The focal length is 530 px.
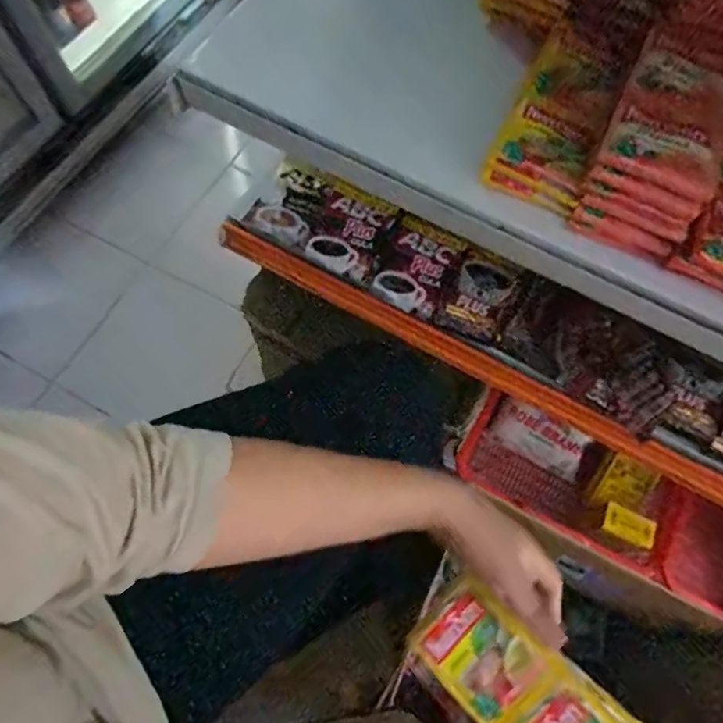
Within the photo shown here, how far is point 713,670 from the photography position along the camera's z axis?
21.65 inches

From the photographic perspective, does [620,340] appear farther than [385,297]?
No

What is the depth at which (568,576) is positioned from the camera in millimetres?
631

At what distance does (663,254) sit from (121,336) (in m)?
0.995

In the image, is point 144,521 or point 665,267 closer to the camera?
point 144,521

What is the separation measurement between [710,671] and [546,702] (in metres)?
0.319

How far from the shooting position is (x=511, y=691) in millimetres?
375

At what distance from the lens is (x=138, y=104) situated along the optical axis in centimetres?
107.6

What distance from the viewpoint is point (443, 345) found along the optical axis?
0.577 m

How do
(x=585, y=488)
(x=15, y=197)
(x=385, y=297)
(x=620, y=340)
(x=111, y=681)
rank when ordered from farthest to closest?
1. (x=15, y=197)
2. (x=585, y=488)
3. (x=385, y=297)
4. (x=620, y=340)
5. (x=111, y=681)

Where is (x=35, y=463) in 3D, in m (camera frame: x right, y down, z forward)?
(-0.153, 0.048, 0.249)

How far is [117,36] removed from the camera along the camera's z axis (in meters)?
1.085

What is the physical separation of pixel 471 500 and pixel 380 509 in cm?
6.9

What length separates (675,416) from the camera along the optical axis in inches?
20.42

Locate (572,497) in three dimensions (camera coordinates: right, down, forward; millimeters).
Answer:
(316, 203, 784)

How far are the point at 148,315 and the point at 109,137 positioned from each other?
0.367 metres

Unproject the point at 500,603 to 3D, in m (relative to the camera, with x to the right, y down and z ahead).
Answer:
(0.102, 0.177, 0.384)

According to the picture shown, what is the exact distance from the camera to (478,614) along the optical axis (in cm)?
39.3

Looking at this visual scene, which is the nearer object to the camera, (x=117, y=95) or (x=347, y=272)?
(x=347, y=272)

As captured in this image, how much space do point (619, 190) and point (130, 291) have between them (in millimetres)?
952

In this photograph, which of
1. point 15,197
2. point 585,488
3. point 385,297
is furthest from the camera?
point 15,197

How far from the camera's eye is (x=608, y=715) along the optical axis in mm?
353

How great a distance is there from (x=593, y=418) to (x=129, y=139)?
1074 mm
